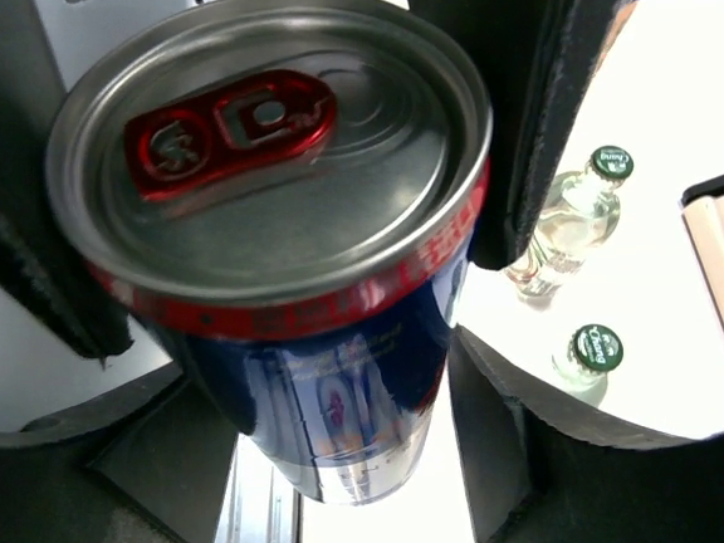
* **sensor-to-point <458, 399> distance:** 13.2 cm.
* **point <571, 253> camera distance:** 37.0 cm.
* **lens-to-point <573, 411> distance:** 8.1 cm.
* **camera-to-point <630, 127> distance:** 55.2 cm.
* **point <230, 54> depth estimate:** 6.7 cm.
